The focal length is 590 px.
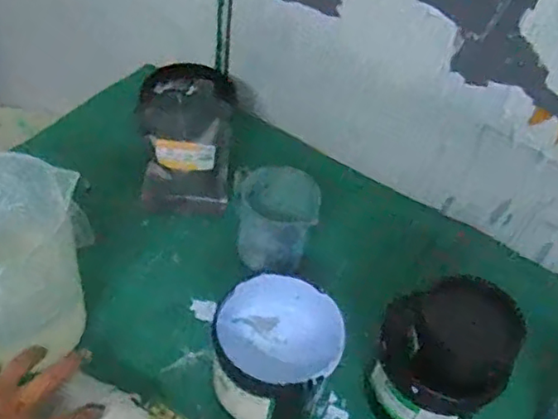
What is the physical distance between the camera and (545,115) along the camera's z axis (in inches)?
27.25

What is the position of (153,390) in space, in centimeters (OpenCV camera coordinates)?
(-13.5, 19.4, 63.2)

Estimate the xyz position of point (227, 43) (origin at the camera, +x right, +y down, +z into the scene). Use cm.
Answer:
(-8.0, -25.7, 91.7)

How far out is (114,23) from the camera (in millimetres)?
1127

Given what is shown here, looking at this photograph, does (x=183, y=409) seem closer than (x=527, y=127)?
Yes

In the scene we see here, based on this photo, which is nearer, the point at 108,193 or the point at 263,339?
the point at 263,339

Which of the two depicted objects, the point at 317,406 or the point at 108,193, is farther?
the point at 108,193

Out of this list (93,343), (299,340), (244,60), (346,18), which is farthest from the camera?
(244,60)

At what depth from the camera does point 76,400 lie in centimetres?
51.1

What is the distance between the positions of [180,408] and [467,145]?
48.9cm

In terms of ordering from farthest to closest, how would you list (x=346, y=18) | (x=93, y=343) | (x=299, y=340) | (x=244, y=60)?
1. (x=244, y=60)
2. (x=346, y=18)
3. (x=93, y=343)
4. (x=299, y=340)

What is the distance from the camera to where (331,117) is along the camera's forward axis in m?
0.897

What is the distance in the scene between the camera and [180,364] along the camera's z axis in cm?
64.9

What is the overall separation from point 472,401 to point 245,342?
22.2 cm

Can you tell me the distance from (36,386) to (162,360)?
182mm

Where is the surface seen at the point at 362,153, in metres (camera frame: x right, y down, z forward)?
(0.126, -0.085, 0.894)

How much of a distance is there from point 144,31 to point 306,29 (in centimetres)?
38.8

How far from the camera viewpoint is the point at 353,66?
81.6 centimetres

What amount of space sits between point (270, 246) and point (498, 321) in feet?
0.869

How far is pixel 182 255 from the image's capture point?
74.7 cm

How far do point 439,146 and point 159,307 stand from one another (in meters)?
0.430

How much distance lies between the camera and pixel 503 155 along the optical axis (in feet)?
2.477

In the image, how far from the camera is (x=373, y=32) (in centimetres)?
76.2
